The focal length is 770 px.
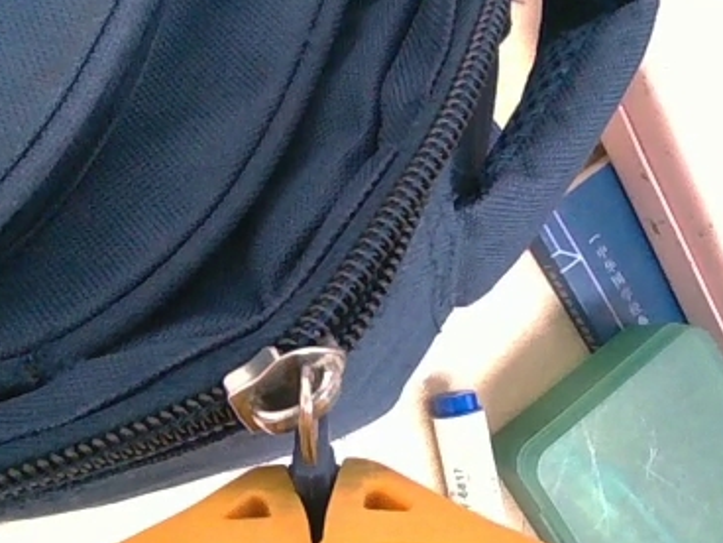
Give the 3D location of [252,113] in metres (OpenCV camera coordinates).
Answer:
(-0.022, -0.032, 0.153)

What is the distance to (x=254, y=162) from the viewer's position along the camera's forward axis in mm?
152

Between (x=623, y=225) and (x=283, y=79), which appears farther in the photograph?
(x=623, y=225)

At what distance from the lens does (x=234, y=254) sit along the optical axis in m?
0.151

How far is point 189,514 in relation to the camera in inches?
3.12

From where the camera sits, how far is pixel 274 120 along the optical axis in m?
0.154

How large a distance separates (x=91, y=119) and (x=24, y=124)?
0.041ft

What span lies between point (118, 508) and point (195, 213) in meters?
0.078

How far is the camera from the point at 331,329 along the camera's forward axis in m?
0.098

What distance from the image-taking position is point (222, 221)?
0.490 ft

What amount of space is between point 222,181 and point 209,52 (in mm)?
28

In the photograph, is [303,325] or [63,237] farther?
[63,237]

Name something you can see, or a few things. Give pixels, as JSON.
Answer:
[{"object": "zip", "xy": [454, 130]}]

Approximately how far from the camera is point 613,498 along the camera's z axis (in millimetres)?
218

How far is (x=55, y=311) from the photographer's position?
0.146 m

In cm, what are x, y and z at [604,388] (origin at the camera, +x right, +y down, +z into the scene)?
(6.8, 3.3, 22.3)

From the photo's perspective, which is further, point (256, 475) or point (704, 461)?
point (704, 461)
